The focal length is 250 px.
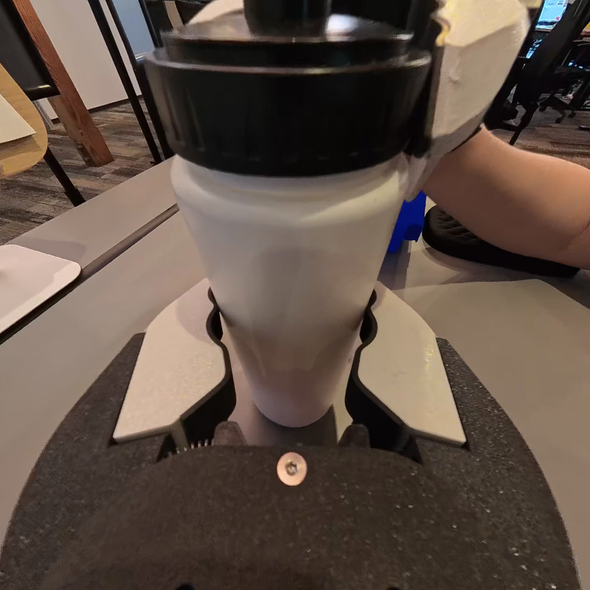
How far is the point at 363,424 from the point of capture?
7.3cm

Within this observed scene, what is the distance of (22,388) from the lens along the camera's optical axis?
214 mm

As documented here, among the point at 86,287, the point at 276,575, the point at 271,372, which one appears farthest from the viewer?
the point at 86,287

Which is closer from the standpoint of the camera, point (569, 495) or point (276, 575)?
point (276, 575)

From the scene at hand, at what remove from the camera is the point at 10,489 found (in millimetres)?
167

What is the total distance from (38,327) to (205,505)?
0.329m

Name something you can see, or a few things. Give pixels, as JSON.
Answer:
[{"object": "lit monitor", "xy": [549, 12]}]

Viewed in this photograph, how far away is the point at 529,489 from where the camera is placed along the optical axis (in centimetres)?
5.1

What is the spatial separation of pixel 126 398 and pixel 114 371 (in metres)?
0.012

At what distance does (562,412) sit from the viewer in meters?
0.199

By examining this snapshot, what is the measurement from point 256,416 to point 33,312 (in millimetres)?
278

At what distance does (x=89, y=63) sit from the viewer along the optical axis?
3.582 metres

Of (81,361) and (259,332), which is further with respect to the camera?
(81,361)

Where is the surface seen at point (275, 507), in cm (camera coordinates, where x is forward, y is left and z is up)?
(4.4, 0.4, -3.8)

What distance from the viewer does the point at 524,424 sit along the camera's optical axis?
0.635 feet

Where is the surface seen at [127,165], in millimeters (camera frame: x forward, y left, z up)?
(2422, 1638, 1266)

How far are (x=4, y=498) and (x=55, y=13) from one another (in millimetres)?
5497

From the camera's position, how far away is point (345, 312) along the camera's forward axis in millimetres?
88
